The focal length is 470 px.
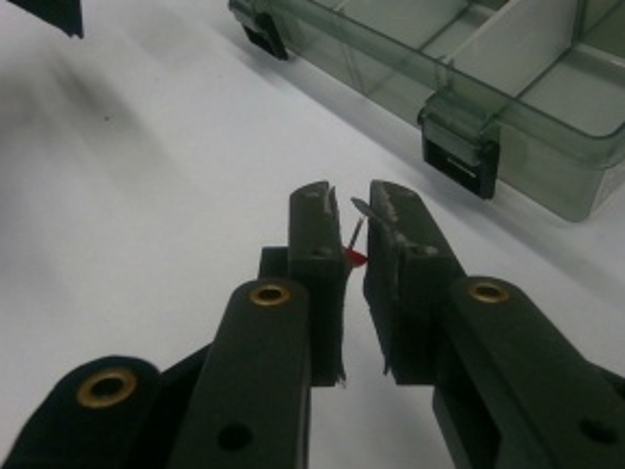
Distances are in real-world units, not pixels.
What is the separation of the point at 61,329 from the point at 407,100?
0.515ft

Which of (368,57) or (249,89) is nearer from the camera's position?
(368,57)

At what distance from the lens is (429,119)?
0.457 feet

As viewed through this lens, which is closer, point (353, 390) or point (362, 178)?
point (353, 390)

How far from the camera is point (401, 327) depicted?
8.1 centimetres

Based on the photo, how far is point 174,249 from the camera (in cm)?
18.5

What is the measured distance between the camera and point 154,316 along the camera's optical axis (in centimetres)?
17.3

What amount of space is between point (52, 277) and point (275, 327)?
0.17 metres

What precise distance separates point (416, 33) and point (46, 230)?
18.4 cm

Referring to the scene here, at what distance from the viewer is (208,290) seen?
0.558ft

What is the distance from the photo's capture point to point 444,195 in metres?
0.16

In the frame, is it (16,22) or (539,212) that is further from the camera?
(16,22)

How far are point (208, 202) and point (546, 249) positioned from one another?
125 millimetres

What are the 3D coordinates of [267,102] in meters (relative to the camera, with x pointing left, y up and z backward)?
(0.020, 0.059, -0.211)

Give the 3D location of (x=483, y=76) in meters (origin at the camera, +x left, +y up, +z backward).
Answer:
(-0.053, 0.049, -0.145)

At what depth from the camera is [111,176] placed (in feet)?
0.72

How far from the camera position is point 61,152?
0.797 ft

